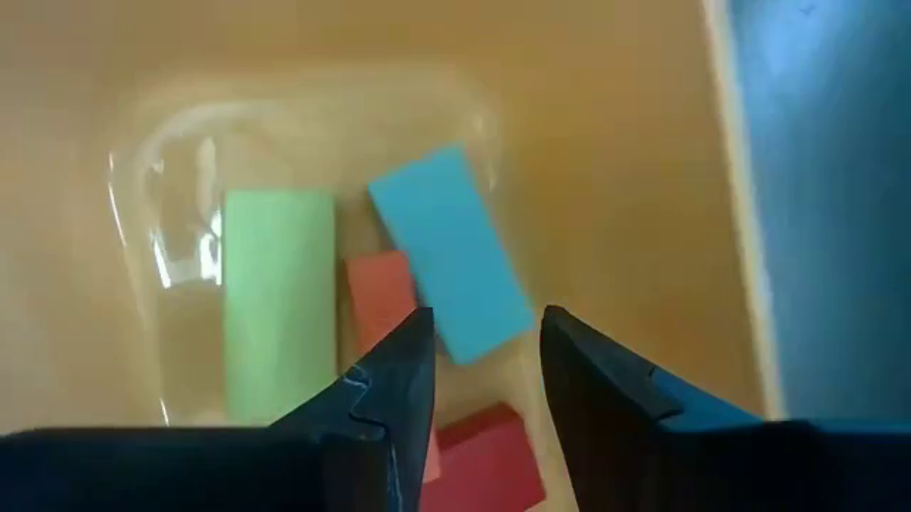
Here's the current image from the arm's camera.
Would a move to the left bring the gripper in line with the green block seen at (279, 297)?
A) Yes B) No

A

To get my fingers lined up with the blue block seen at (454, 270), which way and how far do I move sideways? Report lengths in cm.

1.1 cm to the left.

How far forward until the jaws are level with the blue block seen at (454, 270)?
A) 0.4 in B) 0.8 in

B

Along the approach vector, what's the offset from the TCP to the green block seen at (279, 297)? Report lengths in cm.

1.0 cm.

